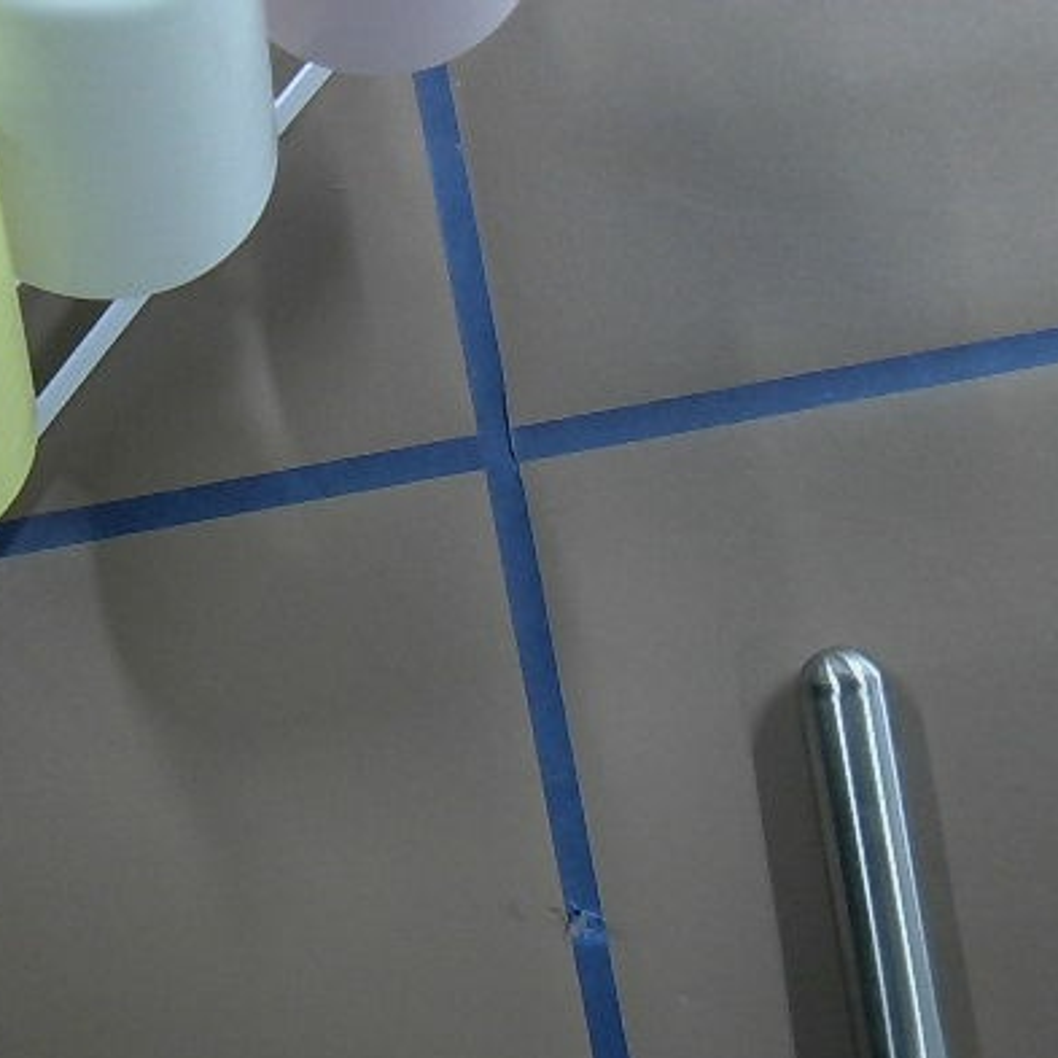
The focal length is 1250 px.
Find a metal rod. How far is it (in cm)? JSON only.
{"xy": [849, 738], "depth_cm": 33.1}
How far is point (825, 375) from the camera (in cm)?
34.6
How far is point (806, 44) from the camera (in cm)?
34.5
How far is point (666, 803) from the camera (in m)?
0.346
